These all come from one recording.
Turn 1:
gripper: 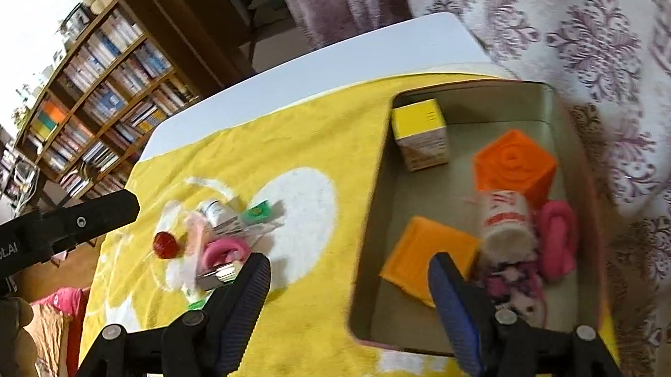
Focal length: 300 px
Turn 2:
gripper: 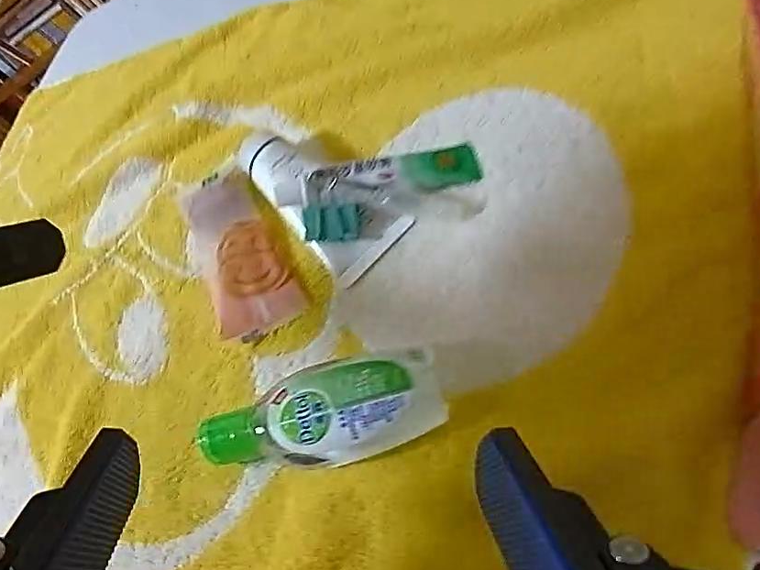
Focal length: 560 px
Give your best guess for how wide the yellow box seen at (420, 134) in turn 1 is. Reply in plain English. I'd say 0.049 m.
